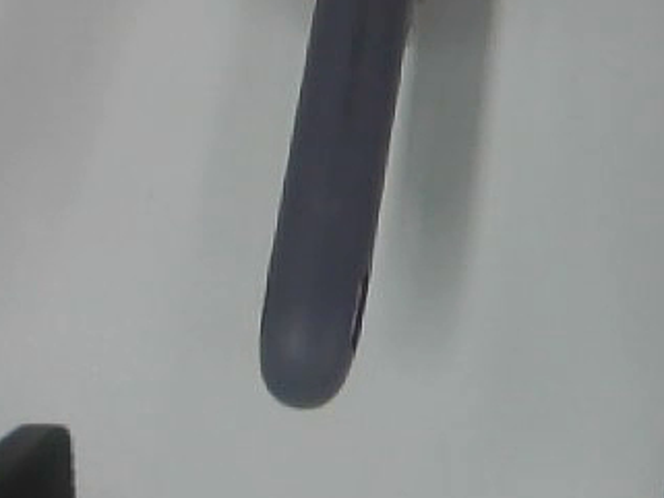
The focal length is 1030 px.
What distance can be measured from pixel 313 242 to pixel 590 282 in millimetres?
162

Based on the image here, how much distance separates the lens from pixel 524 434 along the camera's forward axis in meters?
0.400

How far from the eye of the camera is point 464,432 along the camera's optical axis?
1.315ft

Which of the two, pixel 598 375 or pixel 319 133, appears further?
pixel 598 375

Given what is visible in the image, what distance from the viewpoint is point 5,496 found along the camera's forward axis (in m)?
0.099

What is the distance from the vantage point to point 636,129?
0.408m

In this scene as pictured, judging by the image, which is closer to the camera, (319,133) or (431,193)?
(319,133)

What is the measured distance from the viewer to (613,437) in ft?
1.307

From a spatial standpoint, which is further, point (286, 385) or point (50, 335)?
point (50, 335)

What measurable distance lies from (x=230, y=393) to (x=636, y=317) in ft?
0.529

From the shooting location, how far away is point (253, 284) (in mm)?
409

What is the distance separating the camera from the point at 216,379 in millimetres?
406

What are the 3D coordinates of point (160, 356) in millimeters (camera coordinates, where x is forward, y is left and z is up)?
(408, 67, -42)

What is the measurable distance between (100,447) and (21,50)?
0.529 feet

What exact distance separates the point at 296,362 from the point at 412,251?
0.448ft

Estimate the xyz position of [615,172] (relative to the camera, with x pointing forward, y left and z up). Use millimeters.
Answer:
(407, -113, 30)

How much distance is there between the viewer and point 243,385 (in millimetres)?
406

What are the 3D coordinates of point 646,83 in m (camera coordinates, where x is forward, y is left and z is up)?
(0.410, -0.126, 0.066)

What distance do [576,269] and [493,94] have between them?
0.078m

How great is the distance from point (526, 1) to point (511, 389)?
0.156 metres

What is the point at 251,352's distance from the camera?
1.334ft
